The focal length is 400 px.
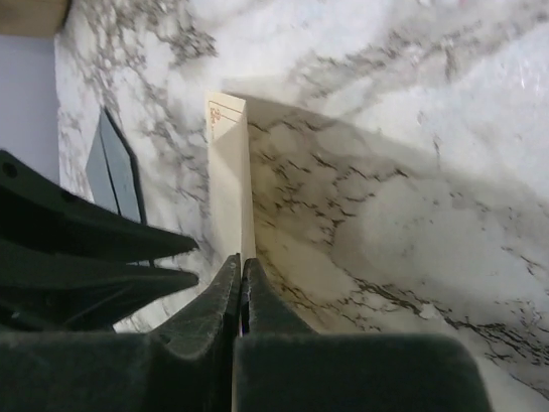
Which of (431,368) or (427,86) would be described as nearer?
(431,368)

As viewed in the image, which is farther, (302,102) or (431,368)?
(302,102)

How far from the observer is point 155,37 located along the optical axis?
31.6 cm

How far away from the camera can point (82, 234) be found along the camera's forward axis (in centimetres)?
22.1

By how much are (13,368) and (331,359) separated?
0.03m

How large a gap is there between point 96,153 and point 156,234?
0.32 m

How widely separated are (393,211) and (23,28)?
2.002 ft

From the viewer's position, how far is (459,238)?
0.438ft

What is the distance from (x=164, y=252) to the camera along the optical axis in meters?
0.25

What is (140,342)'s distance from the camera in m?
0.04

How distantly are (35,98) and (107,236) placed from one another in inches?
24.77

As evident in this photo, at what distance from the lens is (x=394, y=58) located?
0.15m

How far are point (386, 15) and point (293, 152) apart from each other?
0.07 meters

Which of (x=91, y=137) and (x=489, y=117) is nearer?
(x=489, y=117)

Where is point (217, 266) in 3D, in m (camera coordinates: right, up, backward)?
(-0.040, -0.042, -0.272)

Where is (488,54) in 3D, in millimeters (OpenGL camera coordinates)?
(65, 46, -122)

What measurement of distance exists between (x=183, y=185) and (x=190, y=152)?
2.9 cm

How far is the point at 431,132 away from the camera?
13.8cm

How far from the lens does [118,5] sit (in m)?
0.38

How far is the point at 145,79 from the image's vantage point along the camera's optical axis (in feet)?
1.12

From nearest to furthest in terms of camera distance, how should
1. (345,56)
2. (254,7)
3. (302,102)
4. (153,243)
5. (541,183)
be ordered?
(541,183)
(345,56)
(302,102)
(254,7)
(153,243)

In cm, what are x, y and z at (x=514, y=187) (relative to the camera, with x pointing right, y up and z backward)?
(7.1, 0.5, -11.9)

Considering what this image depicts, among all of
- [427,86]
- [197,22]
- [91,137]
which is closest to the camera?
[427,86]
